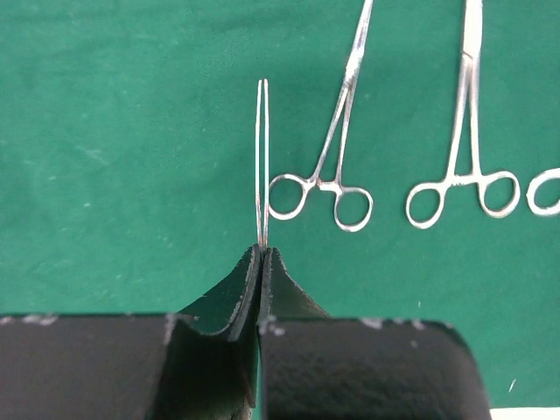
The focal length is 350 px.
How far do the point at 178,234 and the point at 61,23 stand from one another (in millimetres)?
126

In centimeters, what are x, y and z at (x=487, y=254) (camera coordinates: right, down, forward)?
(13.9, 2.7, 22.6)

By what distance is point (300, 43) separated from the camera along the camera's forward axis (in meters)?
0.18

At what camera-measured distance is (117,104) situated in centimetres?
18.5

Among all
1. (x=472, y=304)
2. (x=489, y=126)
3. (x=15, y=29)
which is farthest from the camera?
(x=472, y=304)

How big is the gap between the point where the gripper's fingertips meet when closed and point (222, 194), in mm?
70

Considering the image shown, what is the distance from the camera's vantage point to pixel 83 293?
228 mm

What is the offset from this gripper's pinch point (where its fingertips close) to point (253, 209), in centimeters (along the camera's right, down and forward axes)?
(-1.0, -2.0, 6.1)

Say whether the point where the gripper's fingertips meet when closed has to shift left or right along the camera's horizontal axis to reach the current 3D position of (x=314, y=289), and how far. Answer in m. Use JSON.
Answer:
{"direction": "right", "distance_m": 0.029}

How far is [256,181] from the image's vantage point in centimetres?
20.4

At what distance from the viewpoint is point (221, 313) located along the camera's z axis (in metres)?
0.08

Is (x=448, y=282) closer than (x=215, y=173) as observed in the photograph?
No

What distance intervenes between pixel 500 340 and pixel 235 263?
0.671 feet

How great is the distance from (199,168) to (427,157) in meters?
0.13

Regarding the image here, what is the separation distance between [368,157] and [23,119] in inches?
7.64

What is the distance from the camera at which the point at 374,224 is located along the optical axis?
216mm

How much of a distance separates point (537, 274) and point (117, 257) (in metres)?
0.28

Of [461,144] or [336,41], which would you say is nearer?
[336,41]

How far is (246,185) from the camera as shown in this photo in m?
0.20

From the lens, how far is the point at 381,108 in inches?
7.51

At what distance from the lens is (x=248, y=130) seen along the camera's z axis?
19.3 centimetres

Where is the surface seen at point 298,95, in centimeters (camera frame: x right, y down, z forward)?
(1.1, -6.4, 18.7)

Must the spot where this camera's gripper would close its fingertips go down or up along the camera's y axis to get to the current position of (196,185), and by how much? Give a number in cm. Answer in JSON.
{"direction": "up", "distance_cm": 3.4}

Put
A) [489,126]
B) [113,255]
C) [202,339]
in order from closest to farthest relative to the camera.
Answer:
[202,339] → [489,126] → [113,255]

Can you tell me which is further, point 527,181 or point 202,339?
point 527,181

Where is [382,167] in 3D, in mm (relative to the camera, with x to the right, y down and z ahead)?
(62, -27, 203)

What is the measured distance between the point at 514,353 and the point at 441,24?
0.24 metres
